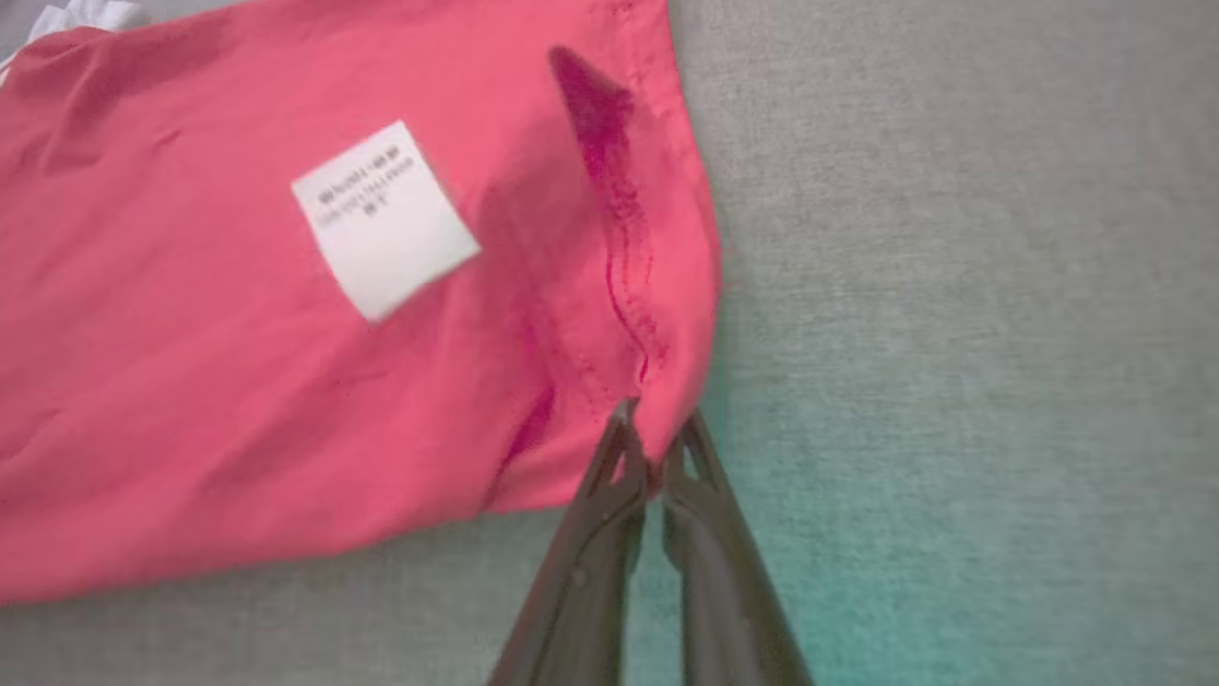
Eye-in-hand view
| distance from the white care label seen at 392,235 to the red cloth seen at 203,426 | 9.1 centimeters |
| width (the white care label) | 2.5 centimeters |
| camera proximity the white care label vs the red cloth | the white care label |
